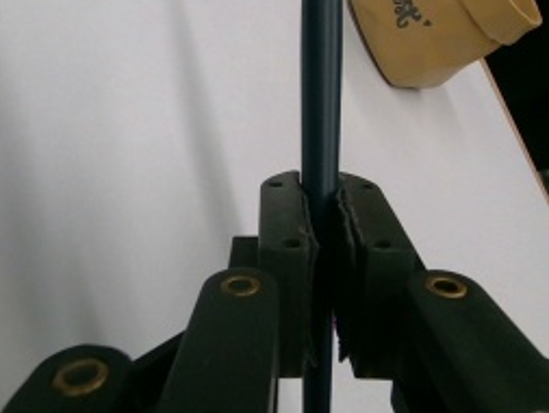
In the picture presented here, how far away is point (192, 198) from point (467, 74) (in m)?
0.315

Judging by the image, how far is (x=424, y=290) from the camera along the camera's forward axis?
2.72 inches

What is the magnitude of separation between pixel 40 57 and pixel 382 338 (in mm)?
121

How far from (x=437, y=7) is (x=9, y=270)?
0.756ft

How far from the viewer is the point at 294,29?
0.751 ft

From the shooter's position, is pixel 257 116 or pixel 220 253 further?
pixel 257 116

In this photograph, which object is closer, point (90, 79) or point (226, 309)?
point (226, 309)

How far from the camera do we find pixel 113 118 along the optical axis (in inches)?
5.62

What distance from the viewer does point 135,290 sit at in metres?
0.129

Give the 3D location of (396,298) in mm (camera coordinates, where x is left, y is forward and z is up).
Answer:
(-19, 75, -15)

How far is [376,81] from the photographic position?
0.882ft

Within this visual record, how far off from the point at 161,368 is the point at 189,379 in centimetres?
1.5

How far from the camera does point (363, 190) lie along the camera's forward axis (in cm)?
9.6

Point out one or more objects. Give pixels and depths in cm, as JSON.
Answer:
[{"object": "cup", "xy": [445, 5], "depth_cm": 23.9}, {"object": "slim dark pen", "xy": [322, 77], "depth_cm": 9.0}]

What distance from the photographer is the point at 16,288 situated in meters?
0.109

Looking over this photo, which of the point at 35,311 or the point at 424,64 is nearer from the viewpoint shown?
the point at 35,311

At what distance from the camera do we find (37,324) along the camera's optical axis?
0.359ft

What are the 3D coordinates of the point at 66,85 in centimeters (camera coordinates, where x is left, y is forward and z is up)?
(6.1, 13.6, 3.5)
